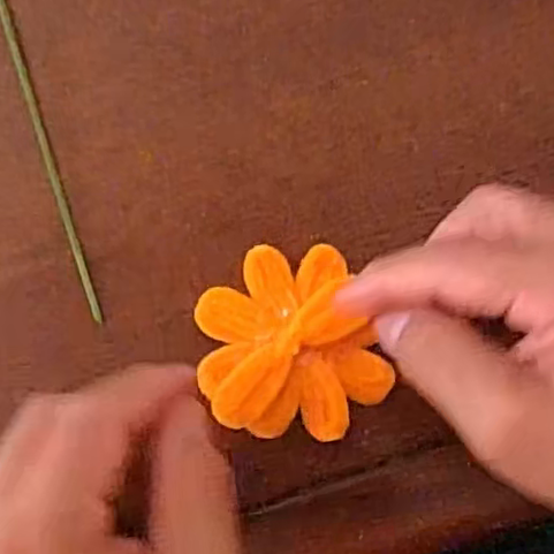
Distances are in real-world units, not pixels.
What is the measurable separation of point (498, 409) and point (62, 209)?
193 millimetres

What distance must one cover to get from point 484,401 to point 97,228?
17.5 centimetres

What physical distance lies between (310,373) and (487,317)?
0.09 m

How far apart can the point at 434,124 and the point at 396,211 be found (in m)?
0.04

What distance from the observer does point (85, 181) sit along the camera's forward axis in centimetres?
32.3

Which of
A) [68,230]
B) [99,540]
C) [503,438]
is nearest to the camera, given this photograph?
[99,540]

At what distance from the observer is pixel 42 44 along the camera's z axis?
0.33 m

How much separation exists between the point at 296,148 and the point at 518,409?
155mm

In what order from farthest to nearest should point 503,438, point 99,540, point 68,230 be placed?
1. point 68,230
2. point 503,438
3. point 99,540

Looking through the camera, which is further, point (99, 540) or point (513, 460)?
point (513, 460)

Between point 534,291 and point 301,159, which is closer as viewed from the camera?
point 534,291

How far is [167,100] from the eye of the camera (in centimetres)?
33.1

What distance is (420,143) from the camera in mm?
329

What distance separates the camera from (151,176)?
1.066 feet

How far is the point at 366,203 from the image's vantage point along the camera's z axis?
0.33 m

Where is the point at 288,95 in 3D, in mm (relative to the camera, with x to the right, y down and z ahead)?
(5, -77, 332)

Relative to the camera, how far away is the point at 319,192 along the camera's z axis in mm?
326

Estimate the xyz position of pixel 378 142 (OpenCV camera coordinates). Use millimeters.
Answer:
(43, -57, 330)

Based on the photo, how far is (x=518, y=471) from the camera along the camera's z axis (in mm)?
227

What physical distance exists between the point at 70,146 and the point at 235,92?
0.239 ft

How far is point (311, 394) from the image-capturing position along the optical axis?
0.30m

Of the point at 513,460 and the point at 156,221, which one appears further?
the point at 156,221

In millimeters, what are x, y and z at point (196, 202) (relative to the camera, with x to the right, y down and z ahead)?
(-34, -31, 325)
